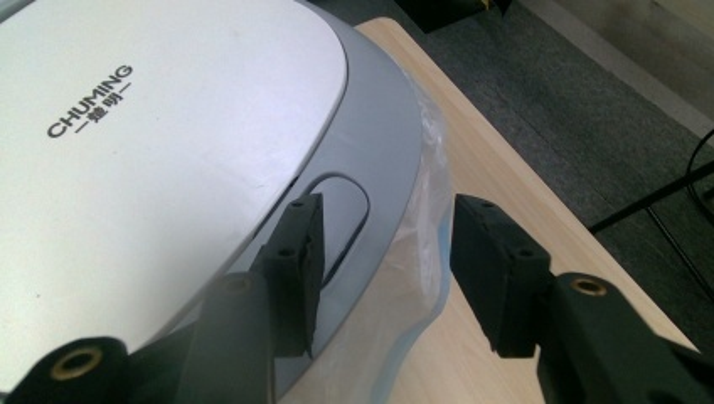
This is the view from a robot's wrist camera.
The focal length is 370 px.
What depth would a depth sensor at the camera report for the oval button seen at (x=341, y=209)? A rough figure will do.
5 inches
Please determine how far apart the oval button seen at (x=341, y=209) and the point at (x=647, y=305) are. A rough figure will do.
15 inches
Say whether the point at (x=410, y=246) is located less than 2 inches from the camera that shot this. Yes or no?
no
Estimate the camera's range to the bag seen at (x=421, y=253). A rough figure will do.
6 inches
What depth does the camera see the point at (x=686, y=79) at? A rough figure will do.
53 inches
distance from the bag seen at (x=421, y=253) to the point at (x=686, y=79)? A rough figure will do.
69 inches
